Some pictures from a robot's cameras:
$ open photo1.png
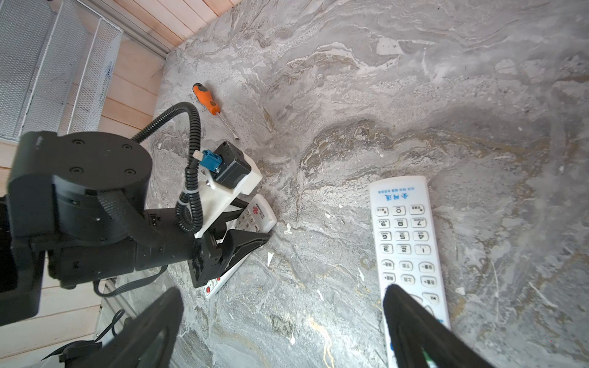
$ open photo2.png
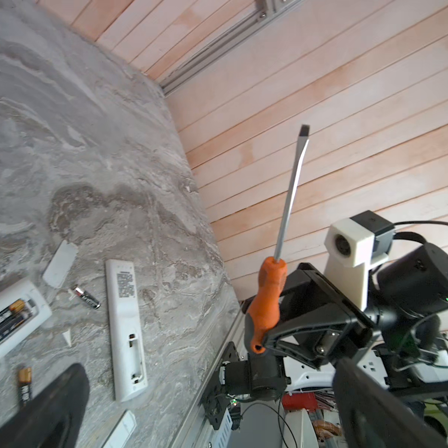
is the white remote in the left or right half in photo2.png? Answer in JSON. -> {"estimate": "left"}
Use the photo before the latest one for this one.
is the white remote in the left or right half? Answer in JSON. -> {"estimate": "right"}
